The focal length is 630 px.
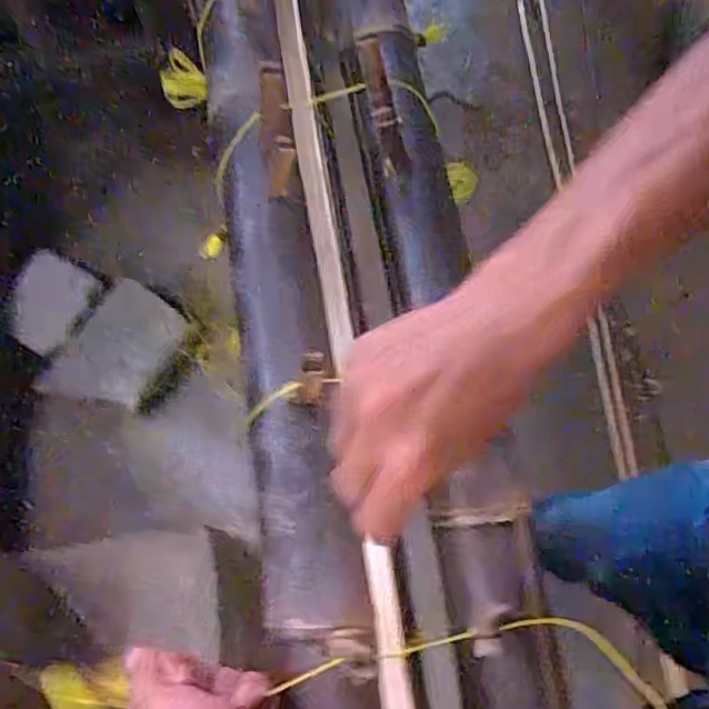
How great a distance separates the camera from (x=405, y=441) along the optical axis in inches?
9.90

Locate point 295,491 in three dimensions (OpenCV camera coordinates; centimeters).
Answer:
(-3.5, 8.2, 37.6)

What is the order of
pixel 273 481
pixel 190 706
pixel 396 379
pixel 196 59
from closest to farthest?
pixel 396 379 → pixel 190 706 → pixel 273 481 → pixel 196 59

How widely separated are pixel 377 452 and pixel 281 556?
0.474 feet

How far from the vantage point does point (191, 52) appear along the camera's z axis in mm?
551

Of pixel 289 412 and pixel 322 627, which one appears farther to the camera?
pixel 289 412

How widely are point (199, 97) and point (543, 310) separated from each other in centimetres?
43.4

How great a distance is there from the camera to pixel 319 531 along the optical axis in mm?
370

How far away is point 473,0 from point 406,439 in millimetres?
433

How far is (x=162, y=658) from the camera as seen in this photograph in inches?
13.09

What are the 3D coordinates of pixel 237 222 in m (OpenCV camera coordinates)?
(-0.084, -0.095, 0.454)

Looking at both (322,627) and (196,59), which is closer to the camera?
(322,627)

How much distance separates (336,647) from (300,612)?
0.027m

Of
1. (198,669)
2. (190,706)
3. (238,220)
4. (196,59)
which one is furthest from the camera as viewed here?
(196,59)

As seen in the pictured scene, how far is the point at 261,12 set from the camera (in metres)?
0.505

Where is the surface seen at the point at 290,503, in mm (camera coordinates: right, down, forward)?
(-38, 88, 373)

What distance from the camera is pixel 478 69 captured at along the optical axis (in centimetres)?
58.2

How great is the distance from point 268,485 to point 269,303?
0.115 metres

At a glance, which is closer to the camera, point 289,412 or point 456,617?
point 456,617

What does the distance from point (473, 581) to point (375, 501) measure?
136 mm

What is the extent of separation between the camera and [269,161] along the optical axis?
16.99 inches

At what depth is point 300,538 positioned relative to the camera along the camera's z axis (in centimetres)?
36.8

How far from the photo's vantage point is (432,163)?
0.471 m
